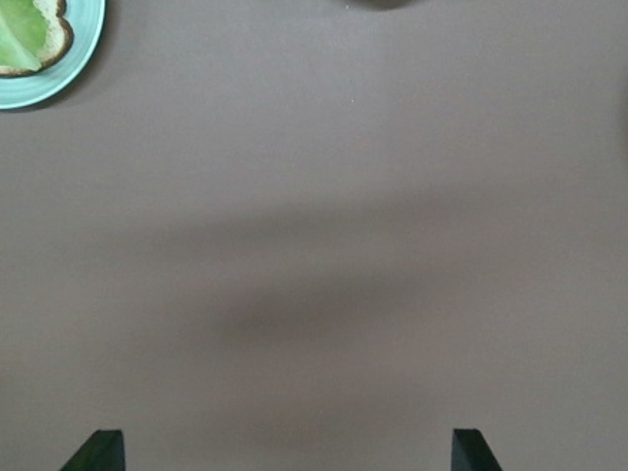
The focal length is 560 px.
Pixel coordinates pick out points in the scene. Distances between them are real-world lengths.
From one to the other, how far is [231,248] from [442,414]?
0.286m

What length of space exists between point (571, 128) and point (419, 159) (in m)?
0.149

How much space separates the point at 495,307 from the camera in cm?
56.3

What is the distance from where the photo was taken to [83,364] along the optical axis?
56.4 centimetres

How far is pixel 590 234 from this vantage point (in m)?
0.549

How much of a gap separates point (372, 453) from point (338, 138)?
1.106 ft

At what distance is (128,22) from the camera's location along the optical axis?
492mm

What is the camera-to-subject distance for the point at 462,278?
0.555m

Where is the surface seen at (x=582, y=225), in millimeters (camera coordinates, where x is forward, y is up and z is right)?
(547, 10, 269)

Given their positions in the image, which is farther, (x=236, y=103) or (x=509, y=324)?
(x=509, y=324)

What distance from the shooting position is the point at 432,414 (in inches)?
23.16

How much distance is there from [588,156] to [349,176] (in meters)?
0.234

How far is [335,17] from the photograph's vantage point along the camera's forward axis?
1.628 ft

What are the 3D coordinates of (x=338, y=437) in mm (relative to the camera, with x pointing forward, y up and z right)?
(591, -215, 26)

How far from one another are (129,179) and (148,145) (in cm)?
3.7

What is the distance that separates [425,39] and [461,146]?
105 mm

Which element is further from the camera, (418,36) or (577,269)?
(577,269)

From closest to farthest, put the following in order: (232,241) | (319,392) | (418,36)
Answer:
(418,36) → (232,241) → (319,392)

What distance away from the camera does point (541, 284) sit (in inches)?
22.03

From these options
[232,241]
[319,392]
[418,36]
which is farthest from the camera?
[319,392]

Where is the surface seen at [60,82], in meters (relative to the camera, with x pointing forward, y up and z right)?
(0.484, 0.133, -0.220)

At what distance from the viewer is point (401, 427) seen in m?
0.591

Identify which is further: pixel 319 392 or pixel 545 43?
pixel 319 392
